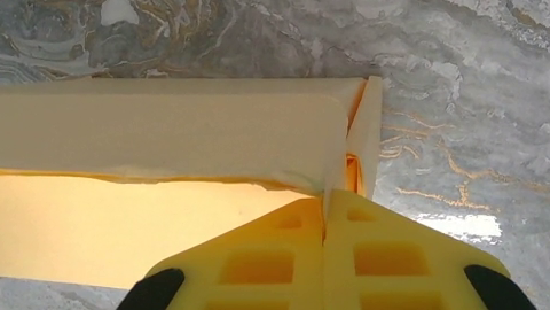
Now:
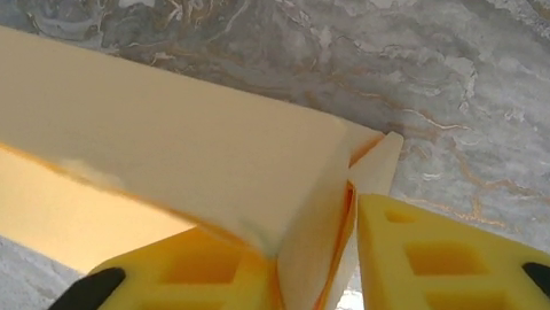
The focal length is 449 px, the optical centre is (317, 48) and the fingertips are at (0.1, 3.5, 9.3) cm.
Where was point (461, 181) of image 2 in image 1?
[449, 173]
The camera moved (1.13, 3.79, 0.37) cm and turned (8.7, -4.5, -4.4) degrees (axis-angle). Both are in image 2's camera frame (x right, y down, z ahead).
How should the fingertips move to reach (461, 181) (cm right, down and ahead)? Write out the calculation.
Match in image 1: (449, 173)
Lens distortion: small
Without the rotation = (449, 173) rotated by (-8.7, 4.5, 4.4) degrees = (484, 267)
Parallax in y = 267 - 181 = 86 px
Pixels from centre = 267 - 48 = 219 px
Depth = (focal length * move down - pixels from centre * move ahead) / parallax = (449 * 3.79 - 219 * 0.37) / 86 = (1701.71 - 81.03) / 86 = 1620.68 / 86 = 18.8 cm
Right of the camera = (x - centre x) * depth / focal length = (461 - 317) * 18.8 / 449 = 6.0 cm
Down from the camera = (y - centre y) * depth / focal length = (181 - 48) * 18.8 / 449 = 5.6 cm
From the fingertips = (right, down, depth) - fingertips = (6.0, 5.6, 18.8) - (0.1, 3.5, 9.3) = (5.9, 2.1, 9.5) cm
Between the fingers? no
